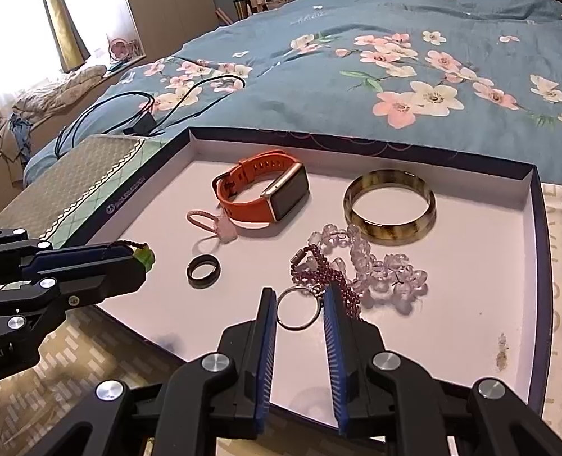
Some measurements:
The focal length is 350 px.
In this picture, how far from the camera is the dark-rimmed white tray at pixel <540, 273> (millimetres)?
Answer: 142 mm
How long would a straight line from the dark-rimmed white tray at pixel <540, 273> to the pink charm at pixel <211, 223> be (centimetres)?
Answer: 21.9 cm
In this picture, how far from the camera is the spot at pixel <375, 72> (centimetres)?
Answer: 50.6 cm
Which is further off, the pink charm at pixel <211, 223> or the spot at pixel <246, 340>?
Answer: the pink charm at pixel <211, 223>
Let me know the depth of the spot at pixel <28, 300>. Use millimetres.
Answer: 105 mm
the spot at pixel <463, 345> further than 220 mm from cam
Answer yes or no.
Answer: no
